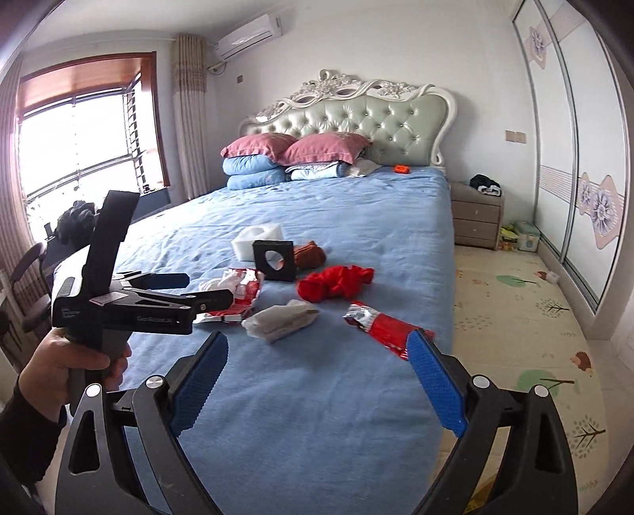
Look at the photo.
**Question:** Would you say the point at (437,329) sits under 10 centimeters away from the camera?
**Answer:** no

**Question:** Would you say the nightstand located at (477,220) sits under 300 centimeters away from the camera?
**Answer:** yes

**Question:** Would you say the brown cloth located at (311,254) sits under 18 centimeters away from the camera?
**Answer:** no

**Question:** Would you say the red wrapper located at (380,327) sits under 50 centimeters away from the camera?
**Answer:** yes

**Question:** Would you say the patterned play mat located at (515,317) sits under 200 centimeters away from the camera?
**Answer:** yes

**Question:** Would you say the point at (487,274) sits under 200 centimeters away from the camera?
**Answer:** yes

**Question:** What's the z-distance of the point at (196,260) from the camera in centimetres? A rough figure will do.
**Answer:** 55 centimeters

